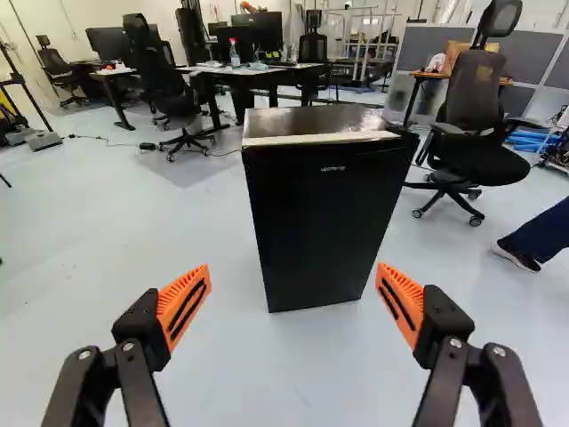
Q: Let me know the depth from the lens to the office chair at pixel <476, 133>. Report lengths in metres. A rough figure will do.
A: Approximately 1.5 m
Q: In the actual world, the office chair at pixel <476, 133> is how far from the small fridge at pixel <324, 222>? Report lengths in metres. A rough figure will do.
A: Approximately 1.6 m
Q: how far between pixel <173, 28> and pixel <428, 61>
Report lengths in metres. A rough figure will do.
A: Approximately 5.7 m
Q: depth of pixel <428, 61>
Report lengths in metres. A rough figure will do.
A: Approximately 2.6 m
